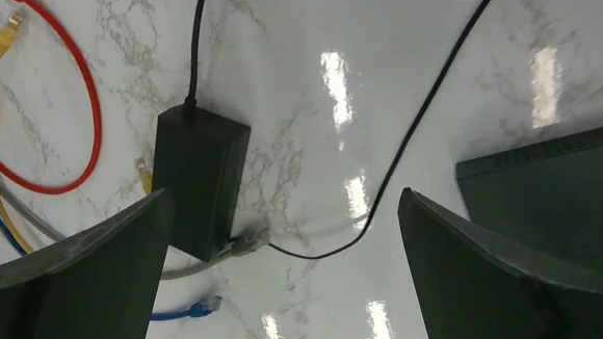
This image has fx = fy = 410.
> How far forward until the jaws are level with the smaller black power brick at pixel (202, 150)?
1. 2.4 inches 2. 1.1 inches 3. 3.7 inches 4. 1.6 inches
3
> Is the smaller black power brick to the gripper's left or to its right?
1. right 2. left
2
